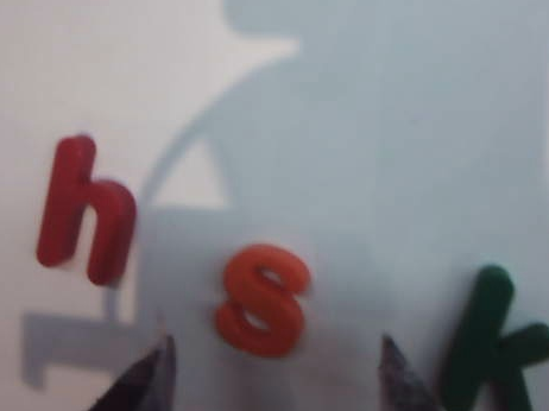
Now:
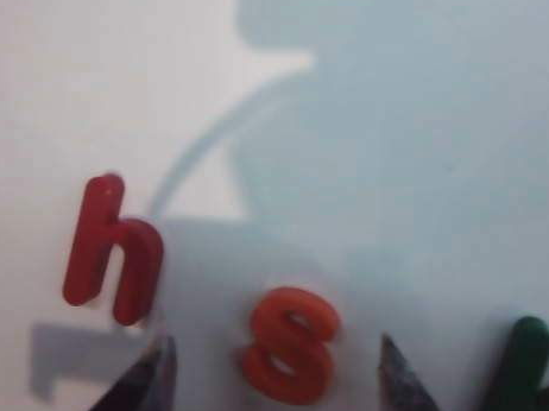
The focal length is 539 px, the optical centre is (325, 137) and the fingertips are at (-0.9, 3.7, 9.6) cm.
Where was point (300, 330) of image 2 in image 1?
[272, 285]
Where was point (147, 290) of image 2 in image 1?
[121, 252]
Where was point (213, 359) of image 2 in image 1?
[188, 321]
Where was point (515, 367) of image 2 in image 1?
[477, 314]
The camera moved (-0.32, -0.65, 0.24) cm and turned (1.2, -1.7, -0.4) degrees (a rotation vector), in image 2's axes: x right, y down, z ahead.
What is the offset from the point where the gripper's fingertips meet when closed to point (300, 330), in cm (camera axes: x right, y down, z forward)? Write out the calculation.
Match in image 1: (272, 285)
Lens distortion: small
Corrected for the turn = (272, 285) rotated by (-1.2, 1.7, 0.4) degrees = (287, 297)
Parallax in y = 297 - 330 = -33 px
Pixels from centre = 297 - 137 = 160 px
Depth = (focal length × move down - pixels from centre × move ahead) / parallax = (539 × (-0.65) - 160 × 0.24) / (-33) = (-350.35 - 38.4) / (-33) = -388.75 / (-33) = 11.8 cm
Right of the camera = (x - centre x) × depth / focal length = (300 - 325) × 11.8 / 539 = -0.5 cm
Down from the camera = (y - centre y) × depth / focal length = (330 - 137) × 11.8 / 539 = 4.2 cm
From the fingertips = (right, down, depth) - fingertips = (-0.5, 4.2, 11.8) - (-0.9, 3.7, 9.6) = (0.4, 0.5, 2.2) cm
Would the fingertips close on that exact spot? no
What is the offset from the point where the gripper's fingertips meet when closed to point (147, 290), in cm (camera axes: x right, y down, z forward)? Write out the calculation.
Match in image 1: (121, 252)
Lens distortion: small
Corrected for the turn = (121, 252) rotated by (-1.2, 1.7, 0.4) degrees = (137, 261)
Parallax in y = 261 - 290 = -29 px
Pixels from centre = 261 - 137 = 124 px
Depth = (focal length × move down - pixels from centre × move ahead) / parallax = (539 × (-0.65) - 124 × 0.24) / (-29) = (-350.35 - 29.76) / (-29) = -380.11 / (-29) = 13.1 cm
Right of the camera = (x - centre x) × depth / focal length = (147 - 325) × 13.1 / 539 = -4.3 cm
Down from the camera = (y - centre y) × depth / focal length = (290 - 137) × 13.1 / 539 = 3.7 cm
From the fingertips = (right, down, depth) - fingertips = (-4.3, 3.7, 13.1) - (-0.9, 3.7, 9.6) = (-3.4, 0.0, 3.5) cm
Would the fingertips close on that exact spot? no
